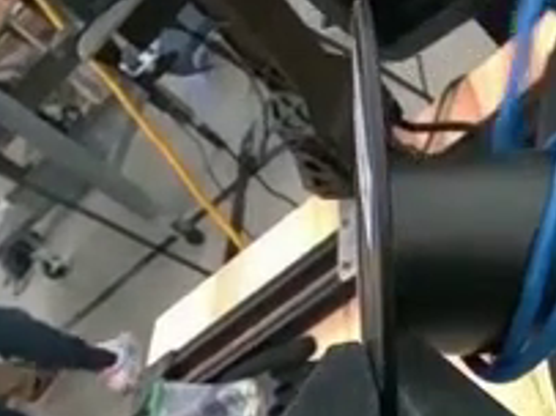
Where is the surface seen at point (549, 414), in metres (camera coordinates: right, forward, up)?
(0.164, 0.528, -0.125)

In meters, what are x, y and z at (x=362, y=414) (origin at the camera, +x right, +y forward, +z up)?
(0.008, 0.081, -0.019)

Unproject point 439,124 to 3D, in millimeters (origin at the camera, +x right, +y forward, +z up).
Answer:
(140, 763, 72)

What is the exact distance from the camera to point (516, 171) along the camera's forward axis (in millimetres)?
133

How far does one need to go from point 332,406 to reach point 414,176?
0.06m

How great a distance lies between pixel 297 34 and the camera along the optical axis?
0.59 meters

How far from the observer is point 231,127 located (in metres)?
3.18

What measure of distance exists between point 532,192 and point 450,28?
0.12 metres

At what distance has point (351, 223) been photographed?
31.41 inches

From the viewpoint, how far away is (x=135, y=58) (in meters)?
1.12

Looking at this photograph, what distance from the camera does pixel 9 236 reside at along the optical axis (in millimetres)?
3453

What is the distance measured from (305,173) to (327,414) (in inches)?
23.75

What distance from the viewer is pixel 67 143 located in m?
3.01

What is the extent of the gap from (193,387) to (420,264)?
27.47 inches

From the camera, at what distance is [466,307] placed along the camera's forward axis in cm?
13.2

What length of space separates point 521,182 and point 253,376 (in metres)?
0.67

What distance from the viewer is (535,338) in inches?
5.27
